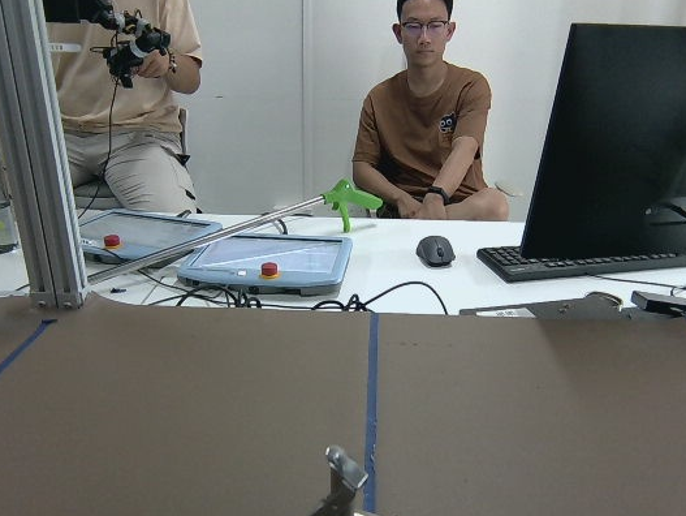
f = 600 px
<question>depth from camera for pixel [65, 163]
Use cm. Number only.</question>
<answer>71.3</answer>
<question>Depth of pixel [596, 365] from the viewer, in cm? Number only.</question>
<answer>66.6</answer>
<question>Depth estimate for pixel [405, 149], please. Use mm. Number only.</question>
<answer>2096</answer>
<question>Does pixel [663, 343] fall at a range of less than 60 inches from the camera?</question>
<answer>yes</answer>
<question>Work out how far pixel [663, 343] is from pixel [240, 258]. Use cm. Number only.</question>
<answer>72.0</answer>
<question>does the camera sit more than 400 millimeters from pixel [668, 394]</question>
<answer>yes</answer>
